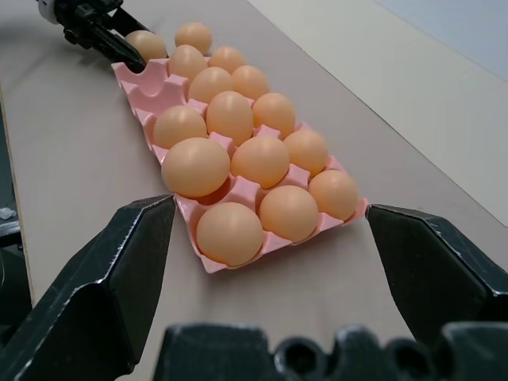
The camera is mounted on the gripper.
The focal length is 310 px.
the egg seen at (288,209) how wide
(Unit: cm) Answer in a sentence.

That'd be about 3.9 cm.

